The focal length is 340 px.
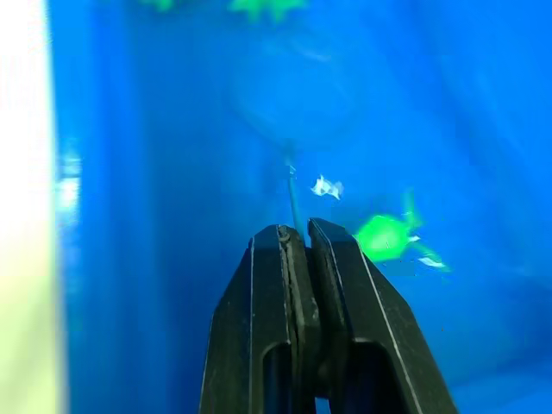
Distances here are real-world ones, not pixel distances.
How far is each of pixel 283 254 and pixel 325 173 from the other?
0.08m

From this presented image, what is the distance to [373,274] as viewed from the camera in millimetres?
67

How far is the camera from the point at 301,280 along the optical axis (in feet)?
0.22

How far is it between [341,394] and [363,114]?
132 mm

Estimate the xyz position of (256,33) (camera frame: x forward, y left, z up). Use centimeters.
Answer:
(16.1, 0.9, 8.1)

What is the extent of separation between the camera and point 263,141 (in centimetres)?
14.8

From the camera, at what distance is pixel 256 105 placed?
0.503 feet

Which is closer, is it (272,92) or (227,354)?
(227,354)

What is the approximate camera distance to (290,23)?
16.5 centimetres

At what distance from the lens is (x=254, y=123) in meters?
0.15

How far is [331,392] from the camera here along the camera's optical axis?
0.06 m

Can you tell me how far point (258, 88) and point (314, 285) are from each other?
0.11m

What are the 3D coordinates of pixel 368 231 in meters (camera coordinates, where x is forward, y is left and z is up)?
(0.136, -0.037, -0.011)

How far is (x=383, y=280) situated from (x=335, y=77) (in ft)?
0.41

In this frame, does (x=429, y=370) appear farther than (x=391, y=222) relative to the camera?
No

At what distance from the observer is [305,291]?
0.07m

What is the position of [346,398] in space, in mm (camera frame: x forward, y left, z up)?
(60, -13, -35)

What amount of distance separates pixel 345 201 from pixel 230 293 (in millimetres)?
89

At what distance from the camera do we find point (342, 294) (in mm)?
62
